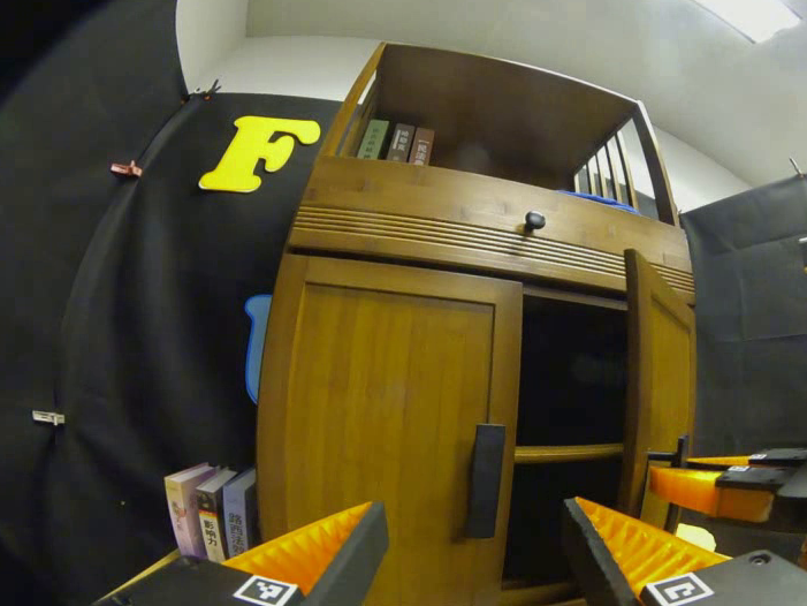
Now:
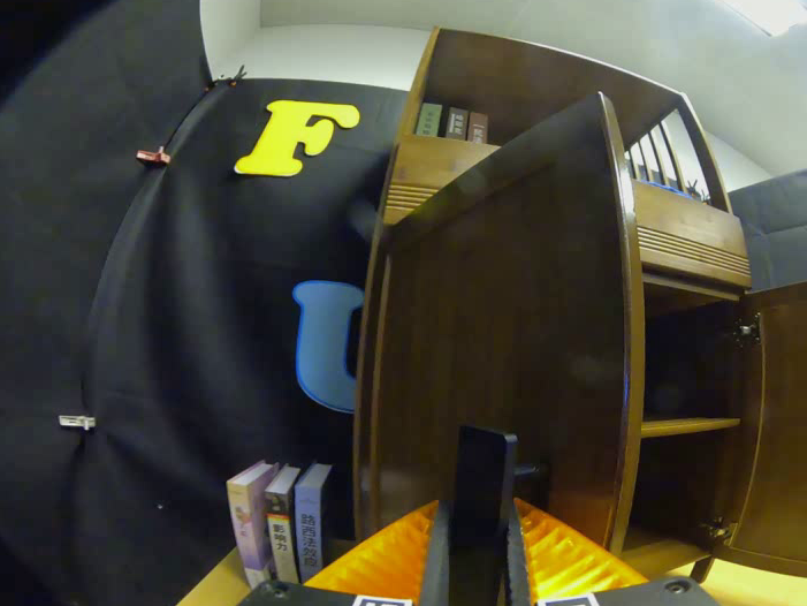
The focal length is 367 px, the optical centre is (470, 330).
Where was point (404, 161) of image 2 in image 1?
[316, 183]
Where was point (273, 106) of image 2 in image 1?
[240, 122]
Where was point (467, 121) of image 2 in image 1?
[412, 137]
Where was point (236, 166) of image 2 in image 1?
[200, 181]
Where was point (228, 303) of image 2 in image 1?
[185, 314]
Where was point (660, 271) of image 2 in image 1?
[580, 288]
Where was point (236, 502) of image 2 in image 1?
[173, 498]
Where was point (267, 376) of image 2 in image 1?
[219, 385]
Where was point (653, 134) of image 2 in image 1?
[609, 146]
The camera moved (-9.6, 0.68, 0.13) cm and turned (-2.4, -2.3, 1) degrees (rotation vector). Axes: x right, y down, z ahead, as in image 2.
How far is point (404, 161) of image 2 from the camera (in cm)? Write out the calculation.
In image 1: (316, 183)
Lens distortion: too large to triangulate
Depth by eye ≈ 38.5 cm
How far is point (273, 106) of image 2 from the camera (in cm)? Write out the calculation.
In image 1: (240, 122)
Lens distortion: too large to triangulate
Depth by eye ≈ 77.4 cm
